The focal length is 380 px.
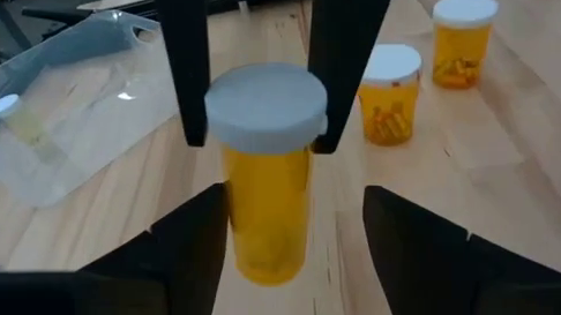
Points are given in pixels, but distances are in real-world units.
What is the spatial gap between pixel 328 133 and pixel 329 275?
16.4 cm

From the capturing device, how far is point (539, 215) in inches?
9.27

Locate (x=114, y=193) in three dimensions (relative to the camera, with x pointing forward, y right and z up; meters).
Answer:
(0.322, -0.144, -0.031)

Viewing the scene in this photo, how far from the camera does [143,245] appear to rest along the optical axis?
0.226 feet

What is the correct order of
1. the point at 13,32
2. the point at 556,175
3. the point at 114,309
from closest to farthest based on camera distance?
the point at 114,309 → the point at 556,175 → the point at 13,32

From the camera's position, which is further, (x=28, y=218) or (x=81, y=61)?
(x=81, y=61)

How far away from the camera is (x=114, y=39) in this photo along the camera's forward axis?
458 millimetres

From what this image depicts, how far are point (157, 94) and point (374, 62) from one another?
0.211 m

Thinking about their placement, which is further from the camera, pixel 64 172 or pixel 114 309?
pixel 64 172

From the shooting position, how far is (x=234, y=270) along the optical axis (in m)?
0.250

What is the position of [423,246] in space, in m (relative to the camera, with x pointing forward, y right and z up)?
(0.076, 0.028, -0.018)

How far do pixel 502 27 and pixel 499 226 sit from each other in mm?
246

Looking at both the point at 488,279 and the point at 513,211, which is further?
the point at 513,211

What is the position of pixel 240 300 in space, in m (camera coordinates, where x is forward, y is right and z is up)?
(0.234, -0.025, -0.089)

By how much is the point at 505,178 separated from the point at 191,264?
253mm

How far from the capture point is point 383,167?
285mm

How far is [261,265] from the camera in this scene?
0.109m

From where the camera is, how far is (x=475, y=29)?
286mm

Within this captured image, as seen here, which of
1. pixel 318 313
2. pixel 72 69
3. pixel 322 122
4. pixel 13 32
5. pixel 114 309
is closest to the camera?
pixel 114 309

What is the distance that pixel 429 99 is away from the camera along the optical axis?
326 mm

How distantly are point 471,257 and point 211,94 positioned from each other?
0.060 metres

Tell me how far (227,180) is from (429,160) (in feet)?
0.735

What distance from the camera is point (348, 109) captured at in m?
0.091
